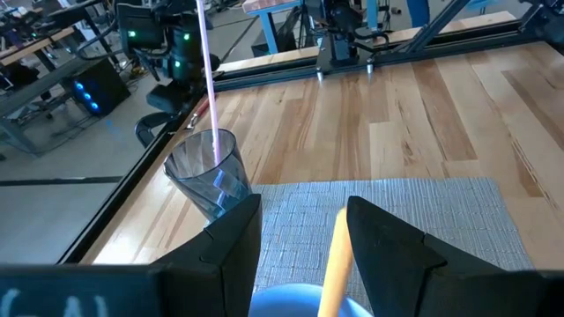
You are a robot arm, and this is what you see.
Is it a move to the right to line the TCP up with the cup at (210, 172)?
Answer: Nope
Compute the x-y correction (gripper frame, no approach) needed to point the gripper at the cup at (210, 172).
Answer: Left 0.094 m and down 0.066 m
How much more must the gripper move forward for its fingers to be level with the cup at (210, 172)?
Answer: Approximately 0.201 m
